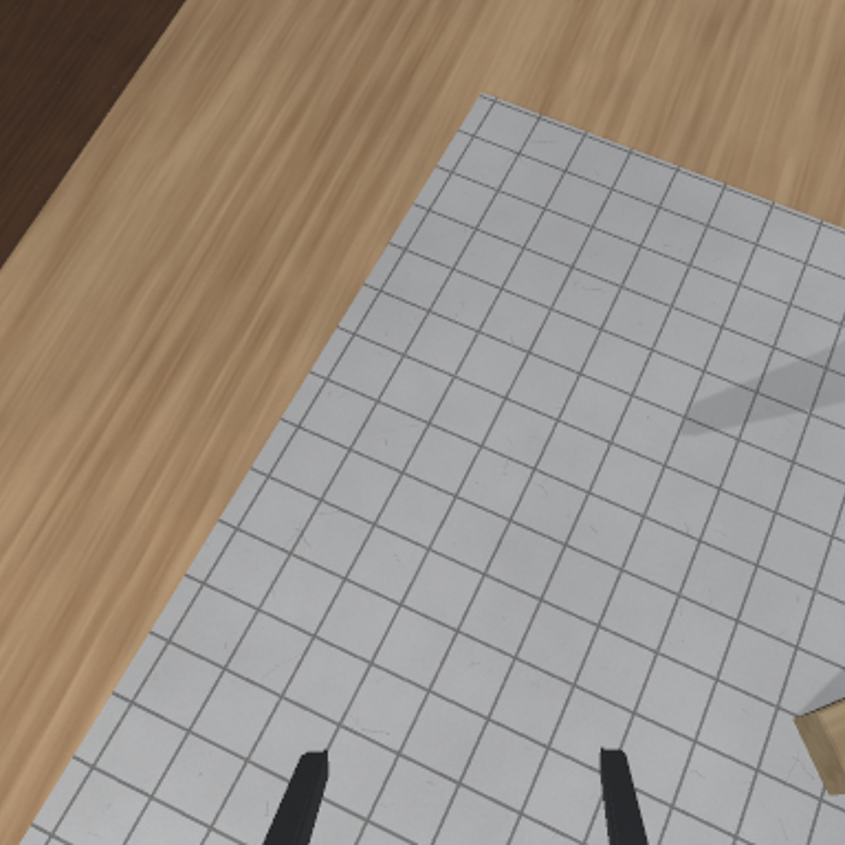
how do i move the hand so it points straight at the point at 769,309, left/right and up/down
Right 93 millimeters / up 51 millimeters

how far to the point at 714,199 from gripper tips in each direction
Right 79 millimeters / up 84 millimeters / forward 189 millimeters

how far sideways is the point at 119,465 from the tool tip
Left 109 millimeters

In the gripper's camera frame: up or down to point at the point at 119,465?
Up

What is the distance between the camera and the point at 769,309?
301 millimeters

How deep is the point at 119,465 relative to the fingertips, in the gripper's pointing direction?
119 millimeters

